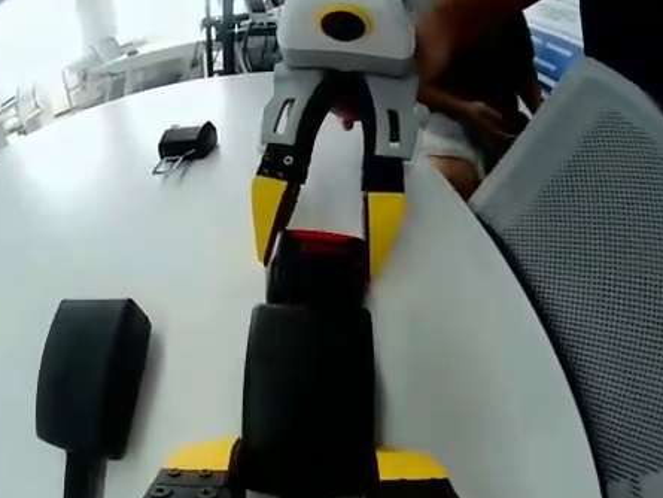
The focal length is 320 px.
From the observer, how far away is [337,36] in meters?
0.146

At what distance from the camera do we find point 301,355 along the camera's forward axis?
10.6 centimetres

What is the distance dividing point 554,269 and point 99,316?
0.281m

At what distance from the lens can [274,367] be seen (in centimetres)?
10.3

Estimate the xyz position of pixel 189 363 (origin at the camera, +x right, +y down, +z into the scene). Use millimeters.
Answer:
(-66, 52, 130)

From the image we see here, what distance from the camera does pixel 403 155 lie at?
0.572 ft

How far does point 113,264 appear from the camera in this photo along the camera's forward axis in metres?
0.169

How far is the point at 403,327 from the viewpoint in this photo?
157 mm

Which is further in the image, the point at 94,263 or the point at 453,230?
the point at 453,230

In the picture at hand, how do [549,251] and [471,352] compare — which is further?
[549,251]

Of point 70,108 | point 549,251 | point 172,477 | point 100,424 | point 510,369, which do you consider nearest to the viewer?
point 172,477

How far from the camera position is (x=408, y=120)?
0.581 ft

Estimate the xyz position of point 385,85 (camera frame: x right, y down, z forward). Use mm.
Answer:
(35, -104, 180)

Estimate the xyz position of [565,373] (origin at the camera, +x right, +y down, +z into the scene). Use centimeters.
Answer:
(16.5, 7.6, 16.2)

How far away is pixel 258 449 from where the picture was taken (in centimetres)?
8.6

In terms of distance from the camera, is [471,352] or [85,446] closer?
[85,446]

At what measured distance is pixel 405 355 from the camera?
0.475ft

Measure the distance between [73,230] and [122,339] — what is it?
0.154m

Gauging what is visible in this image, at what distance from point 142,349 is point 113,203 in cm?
15.7

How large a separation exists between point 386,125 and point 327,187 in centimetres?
7.7

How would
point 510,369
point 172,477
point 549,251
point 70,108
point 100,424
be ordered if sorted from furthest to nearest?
point 70,108 > point 549,251 > point 510,369 > point 100,424 > point 172,477

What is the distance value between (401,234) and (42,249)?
0.911 ft

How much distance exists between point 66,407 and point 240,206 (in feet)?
0.549
